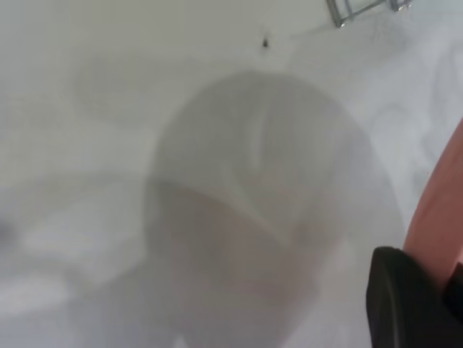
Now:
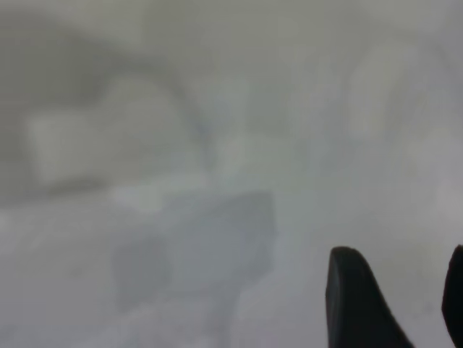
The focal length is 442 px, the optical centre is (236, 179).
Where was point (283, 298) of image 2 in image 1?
out of view
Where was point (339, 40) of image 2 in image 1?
out of view
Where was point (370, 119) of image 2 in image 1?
[29, 224]
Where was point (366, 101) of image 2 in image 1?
[9, 207]
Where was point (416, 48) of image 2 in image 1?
[69, 111]
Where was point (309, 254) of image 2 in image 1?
out of view
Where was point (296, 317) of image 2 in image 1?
out of view
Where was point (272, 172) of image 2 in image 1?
out of view
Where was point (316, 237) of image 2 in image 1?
out of view
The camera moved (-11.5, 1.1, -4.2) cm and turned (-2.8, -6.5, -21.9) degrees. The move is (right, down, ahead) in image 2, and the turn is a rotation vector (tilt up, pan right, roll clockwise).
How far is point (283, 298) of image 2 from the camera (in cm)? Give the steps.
Match in image 1: out of view, so can't triangulate
Estimated depth: about 19.2 cm
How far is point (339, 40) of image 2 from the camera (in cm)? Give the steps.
Match in image 1: out of view, so can't triangulate
Estimated depth: about 18.6 cm
